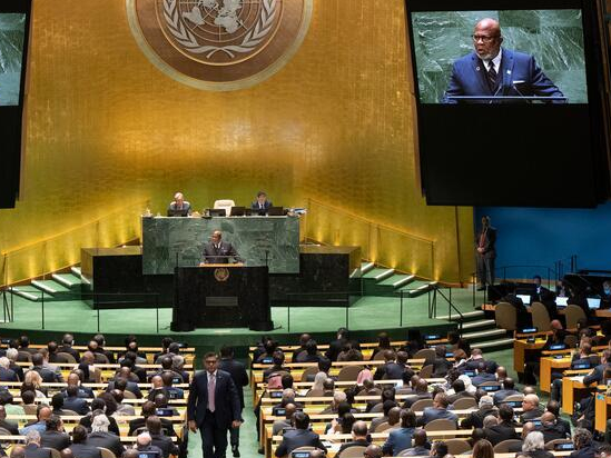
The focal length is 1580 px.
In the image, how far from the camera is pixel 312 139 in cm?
2835

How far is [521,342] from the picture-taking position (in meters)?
22.5

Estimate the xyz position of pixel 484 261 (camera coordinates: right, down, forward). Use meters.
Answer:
(3.11, 0.57, 27.74)

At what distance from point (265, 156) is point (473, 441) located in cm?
1406

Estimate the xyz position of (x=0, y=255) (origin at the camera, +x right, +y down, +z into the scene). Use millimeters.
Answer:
(-5287, 458, 27205)

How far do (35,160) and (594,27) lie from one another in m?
9.84

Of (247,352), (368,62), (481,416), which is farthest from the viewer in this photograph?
(368,62)

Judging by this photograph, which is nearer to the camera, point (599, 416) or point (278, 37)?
point (599, 416)

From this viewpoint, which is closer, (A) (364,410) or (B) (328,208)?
(A) (364,410)

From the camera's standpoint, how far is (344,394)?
17.6m

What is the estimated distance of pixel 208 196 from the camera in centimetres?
2849

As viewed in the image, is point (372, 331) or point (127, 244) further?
point (127, 244)

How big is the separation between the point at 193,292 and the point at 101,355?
3.77 meters

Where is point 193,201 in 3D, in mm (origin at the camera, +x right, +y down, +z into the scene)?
(-2037, -493, 28575)

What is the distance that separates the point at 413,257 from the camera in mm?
28018

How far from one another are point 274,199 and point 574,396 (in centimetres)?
1014

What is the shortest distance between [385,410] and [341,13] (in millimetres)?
13068

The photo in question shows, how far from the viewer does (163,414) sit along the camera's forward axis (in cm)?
1669

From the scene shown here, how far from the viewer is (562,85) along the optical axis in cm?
2359

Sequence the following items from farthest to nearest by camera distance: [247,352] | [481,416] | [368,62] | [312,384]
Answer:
[368,62]
[247,352]
[312,384]
[481,416]

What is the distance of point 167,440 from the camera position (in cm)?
1554

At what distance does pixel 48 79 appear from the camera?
27.2 m

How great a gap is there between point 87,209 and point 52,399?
12.1 metres
